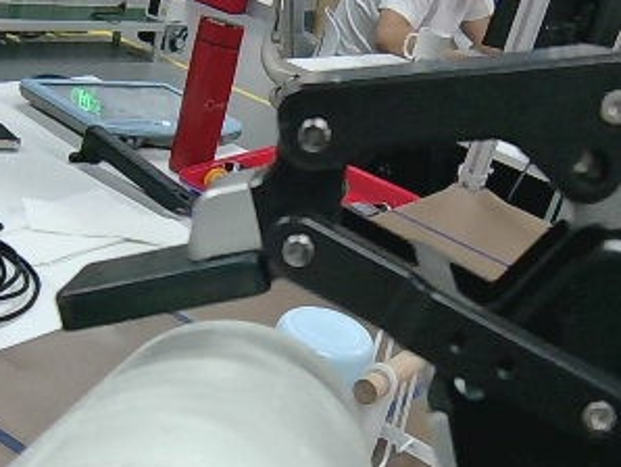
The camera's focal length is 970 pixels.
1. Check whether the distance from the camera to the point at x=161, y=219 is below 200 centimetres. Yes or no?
Yes.
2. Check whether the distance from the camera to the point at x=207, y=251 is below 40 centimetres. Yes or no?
Yes.
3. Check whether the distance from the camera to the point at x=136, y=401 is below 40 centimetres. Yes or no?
Yes.
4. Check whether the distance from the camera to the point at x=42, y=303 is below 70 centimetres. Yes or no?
No.
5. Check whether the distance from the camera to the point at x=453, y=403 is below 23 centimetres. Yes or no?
Yes.
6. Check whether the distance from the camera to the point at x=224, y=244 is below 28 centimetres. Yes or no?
Yes.
